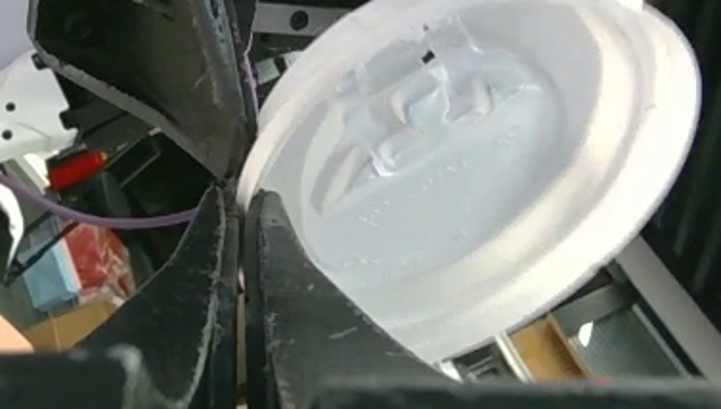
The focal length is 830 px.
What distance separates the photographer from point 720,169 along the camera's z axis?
4243 mm

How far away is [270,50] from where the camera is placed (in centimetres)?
24.2

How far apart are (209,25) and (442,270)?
0.08 m

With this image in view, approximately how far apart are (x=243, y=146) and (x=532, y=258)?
0.08 metres

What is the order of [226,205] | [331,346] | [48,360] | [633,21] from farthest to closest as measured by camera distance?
[633,21], [226,205], [331,346], [48,360]

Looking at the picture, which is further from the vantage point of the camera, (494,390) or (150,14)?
(150,14)

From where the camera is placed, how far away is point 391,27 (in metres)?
0.13

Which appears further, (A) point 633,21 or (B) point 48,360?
(A) point 633,21

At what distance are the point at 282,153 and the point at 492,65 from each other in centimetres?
4.3

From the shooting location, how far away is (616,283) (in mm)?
4556

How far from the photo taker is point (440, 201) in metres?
0.18

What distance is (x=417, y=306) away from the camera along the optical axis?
0.616 feet

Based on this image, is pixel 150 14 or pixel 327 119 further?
pixel 150 14

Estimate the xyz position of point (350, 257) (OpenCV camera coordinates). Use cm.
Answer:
(-0.3, 1.0, 17.1)

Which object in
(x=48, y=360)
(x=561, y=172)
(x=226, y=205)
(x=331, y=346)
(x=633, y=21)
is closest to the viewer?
(x=48, y=360)

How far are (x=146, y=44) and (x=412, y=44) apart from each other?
6.0 cm

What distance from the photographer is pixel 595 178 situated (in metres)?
0.19

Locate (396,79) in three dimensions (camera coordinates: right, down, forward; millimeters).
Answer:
(6, -22, 147)

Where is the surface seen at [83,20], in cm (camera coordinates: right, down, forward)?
(-6.6, -4.4, 18.7)

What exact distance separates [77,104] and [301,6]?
35.5 centimetres

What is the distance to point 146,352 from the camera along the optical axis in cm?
7.9

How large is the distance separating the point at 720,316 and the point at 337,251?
16.577ft

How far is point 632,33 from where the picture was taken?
0.16 metres
